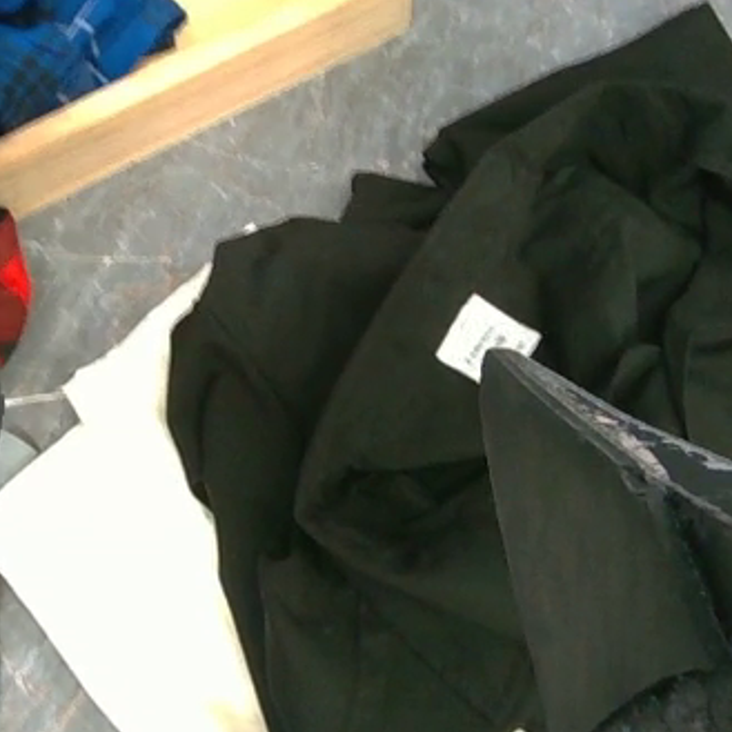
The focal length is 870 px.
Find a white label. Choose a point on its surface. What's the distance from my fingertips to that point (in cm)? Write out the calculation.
Where the fingertips would meet: at (235, 362), depth ~ 14.9 cm
White label: at (481, 328), depth ~ 36.2 cm
Ahead = object depth - fingertip depth = 36.2 - 14.9 = 21.3 cm
Right of the fingertips ~ 9.9 cm
Down from the fingertips ~ 1.3 cm
Total distance = sqrt(ahead**2 + right**2 + down**2) = sqrt(21.3**2 + 9.9**2 + 1.3**2) = 23.5 cm
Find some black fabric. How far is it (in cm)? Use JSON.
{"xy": [704, 263], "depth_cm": 34.6}
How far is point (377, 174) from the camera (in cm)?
46.9
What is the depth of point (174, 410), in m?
0.397
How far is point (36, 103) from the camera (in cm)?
45.4
